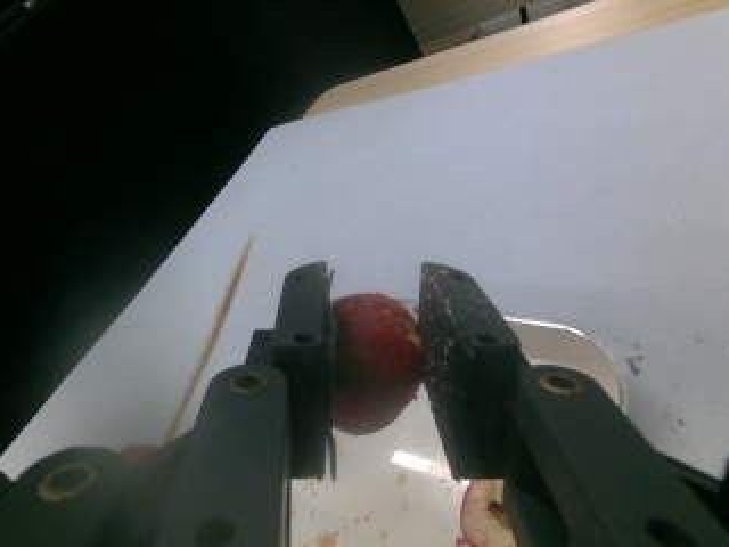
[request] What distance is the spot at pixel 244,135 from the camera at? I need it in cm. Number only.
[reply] 122.8
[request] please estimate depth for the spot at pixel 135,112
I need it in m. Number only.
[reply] 1.083
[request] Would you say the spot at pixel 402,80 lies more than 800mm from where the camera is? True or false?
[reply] false
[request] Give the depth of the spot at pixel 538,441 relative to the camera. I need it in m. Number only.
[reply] 0.065
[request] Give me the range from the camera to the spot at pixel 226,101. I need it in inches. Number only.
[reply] 47.1
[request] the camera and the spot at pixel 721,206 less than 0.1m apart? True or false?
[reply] false
